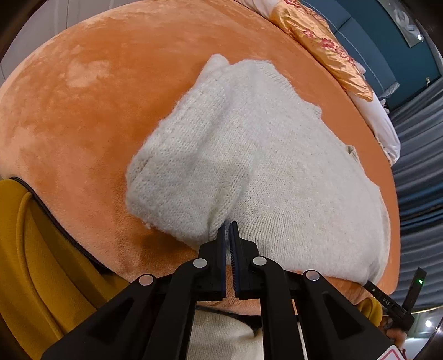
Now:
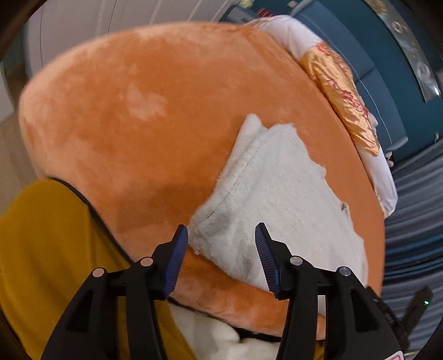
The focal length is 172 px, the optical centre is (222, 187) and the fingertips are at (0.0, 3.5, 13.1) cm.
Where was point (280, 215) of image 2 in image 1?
[266, 159]
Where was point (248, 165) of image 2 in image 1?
[203, 93]
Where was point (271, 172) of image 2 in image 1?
[246, 106]
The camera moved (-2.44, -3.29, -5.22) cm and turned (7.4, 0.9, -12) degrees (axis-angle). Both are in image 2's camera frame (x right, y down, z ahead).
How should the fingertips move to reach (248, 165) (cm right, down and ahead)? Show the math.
Same point in image 1: (203, 93)
Lens distortion: too large to triangulate
Estimated depth ≈ 18.0 cm
Right of the camera = (x − centre x) × depth ÷ focal length = (248 − 222) × 18.0 ÷ 172 = 2.7 cm
Down from the camera = (y − centre y) × depth ÷ focal length = (165 − 187) × 18.0 ÷ 172 = -2.3 cm
Offset = (right, down, depth) − fingertips = (2.7, -2.3, 18.0) − (0.0, 3.5, 13.1) = (2.7, -5.8, 4.9) cm
Between the fingers? no
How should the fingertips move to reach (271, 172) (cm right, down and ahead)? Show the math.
Same point in image 1: (246, 106)
Lens distortion: too large to triangulate
Estimated depth ≈ 21.2 cm
Right of the camera ≈ 6.2 cm
Down from the camera ≈ -1.8 cm
Offset = (right, down, depth) − fingertips = (6.2, -1.8, 21.2) − (0.0, 3.5, 13.1) = (6.2, -5.3, 8.1) cm
Between the fingers? no
